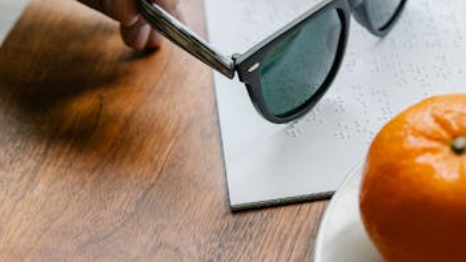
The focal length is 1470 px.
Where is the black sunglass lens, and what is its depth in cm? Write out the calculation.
Position in the image: (300, 63)
Edge pixels: (269, 109), (336, 9)
Apparent span = sqrt((336 - 269)^2 + (109 - 9)^2) = 120 px
Physical span: about 5.0 cm
Distance = focal length * physical span / apparent span = 1470 * 5.0 / 120 = 61.2 cm
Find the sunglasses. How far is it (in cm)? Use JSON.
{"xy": [320, 27], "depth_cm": 62.5}
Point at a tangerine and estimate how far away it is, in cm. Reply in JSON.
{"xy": [464, 190], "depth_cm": 50.4}
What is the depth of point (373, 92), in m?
0.631
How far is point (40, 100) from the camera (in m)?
0.645
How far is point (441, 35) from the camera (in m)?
0.655
